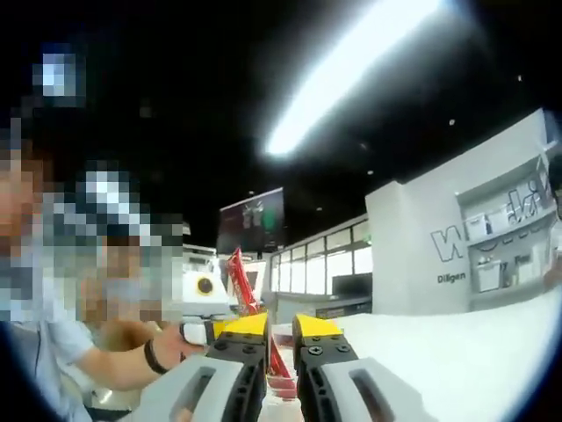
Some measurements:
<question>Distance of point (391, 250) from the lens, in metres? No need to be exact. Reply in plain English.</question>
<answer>The distance between the lens and point (391, 250) is 2.42 m.</answer>
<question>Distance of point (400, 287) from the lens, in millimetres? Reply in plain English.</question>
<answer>The depth of point (400, 287) is 2135 mm.</answer>
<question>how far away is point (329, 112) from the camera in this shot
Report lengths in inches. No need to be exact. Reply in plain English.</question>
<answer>The distance between the lens and point (329, 112) is 67 in.</answer>
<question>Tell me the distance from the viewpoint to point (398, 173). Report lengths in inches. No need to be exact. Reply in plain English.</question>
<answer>In camera coordinates, point (398, 173) has a depth of 95 in.</answer>
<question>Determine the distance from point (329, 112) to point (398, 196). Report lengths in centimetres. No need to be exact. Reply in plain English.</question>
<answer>The direct distance between point (329, 112) and point (398, 196) works out to 165 cm.</answer>
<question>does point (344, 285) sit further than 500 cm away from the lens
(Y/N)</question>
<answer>N</answer>
